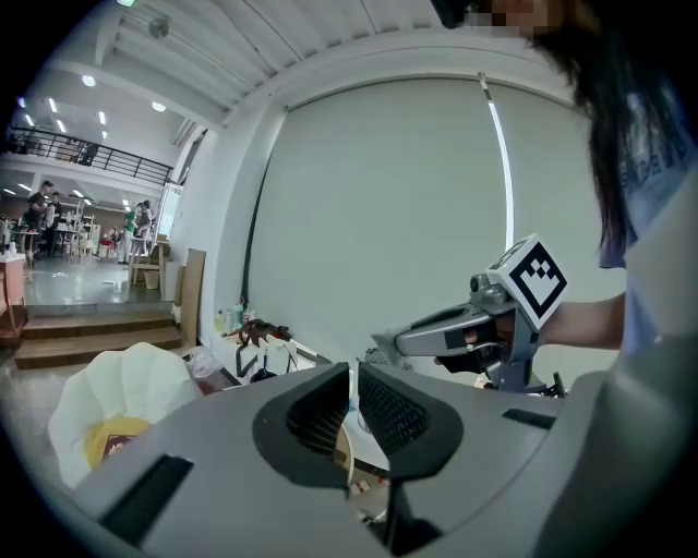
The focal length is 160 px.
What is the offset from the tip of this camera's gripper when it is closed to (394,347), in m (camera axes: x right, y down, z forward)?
(0.044, 0.028, 0.080)

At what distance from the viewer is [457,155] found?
63.1cm

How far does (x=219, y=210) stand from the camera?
1.099m

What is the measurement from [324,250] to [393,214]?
1.413 ft

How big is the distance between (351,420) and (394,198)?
1.080 metres

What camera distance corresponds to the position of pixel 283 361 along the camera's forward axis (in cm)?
80.8

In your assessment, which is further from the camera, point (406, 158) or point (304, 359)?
point (304, 359)

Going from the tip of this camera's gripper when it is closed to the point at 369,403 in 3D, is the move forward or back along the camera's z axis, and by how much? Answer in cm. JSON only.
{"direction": "back", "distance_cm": 2.1}

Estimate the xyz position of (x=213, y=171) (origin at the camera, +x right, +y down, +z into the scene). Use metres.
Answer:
(-1.515, -1.198, 1.289)

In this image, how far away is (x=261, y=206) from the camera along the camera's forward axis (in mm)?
1217

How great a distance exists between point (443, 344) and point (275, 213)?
4.350 feet

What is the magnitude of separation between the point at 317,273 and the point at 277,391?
3.004ft

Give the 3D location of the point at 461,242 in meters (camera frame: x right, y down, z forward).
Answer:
(0.491, -0.170, 0.646)

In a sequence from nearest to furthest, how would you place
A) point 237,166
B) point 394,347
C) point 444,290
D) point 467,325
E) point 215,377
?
point 467,325 < point 394,347 < point 444,290 < point 215,377 < point 237,166

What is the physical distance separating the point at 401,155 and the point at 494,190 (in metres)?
0.507

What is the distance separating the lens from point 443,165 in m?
0.666

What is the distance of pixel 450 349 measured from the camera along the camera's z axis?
0.147 m

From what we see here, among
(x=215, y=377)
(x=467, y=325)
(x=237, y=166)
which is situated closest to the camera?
(x=467, y=325)

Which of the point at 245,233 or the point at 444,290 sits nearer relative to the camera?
the point at 444,290

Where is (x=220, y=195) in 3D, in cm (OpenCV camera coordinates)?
(-113.7, -74.2, 111.8)

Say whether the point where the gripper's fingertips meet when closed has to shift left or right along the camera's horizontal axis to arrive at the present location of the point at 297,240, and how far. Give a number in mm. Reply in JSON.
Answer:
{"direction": "left", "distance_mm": 364}

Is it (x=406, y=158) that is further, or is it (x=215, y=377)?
(x=215, y=377)

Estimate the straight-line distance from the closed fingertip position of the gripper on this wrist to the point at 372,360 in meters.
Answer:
0.675

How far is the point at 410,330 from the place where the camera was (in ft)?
0.611

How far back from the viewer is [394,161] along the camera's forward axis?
30.32 inches

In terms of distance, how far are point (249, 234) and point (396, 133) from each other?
1330 millimetres

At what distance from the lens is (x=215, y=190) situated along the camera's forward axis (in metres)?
1.191
